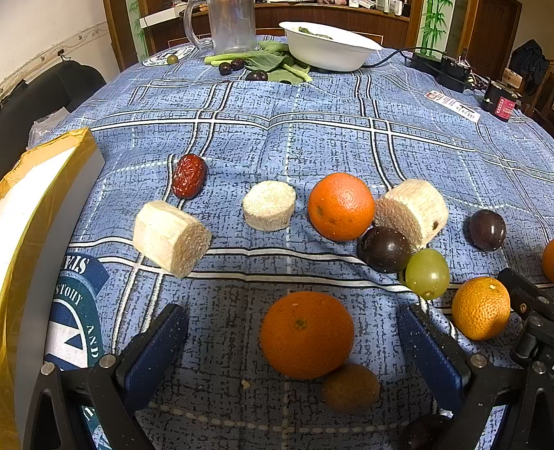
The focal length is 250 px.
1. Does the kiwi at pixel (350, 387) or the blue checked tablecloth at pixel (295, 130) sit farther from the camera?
the blue checked tablecloth
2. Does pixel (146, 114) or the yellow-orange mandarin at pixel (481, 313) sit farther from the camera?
pixel (146, 114)
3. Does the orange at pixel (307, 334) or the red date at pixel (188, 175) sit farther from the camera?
the red date
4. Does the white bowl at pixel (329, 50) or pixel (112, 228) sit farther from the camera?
the white bowl at pixel (329, 50)
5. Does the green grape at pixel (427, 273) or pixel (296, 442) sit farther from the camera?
the green grape at pixel (427, 273)
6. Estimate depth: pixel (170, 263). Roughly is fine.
0.11 m
